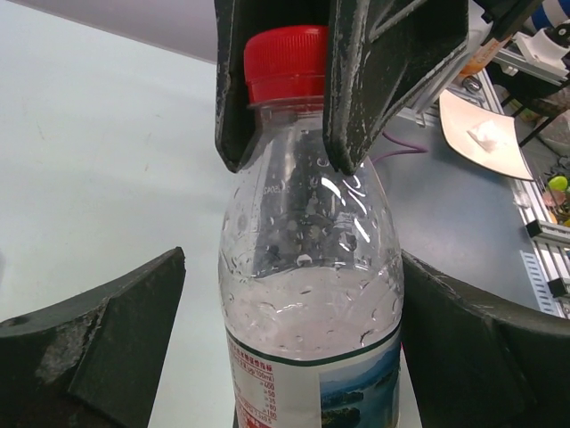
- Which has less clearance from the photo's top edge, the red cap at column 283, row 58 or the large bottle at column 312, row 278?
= the red cap
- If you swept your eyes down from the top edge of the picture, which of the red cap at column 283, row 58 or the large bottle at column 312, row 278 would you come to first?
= the red cap
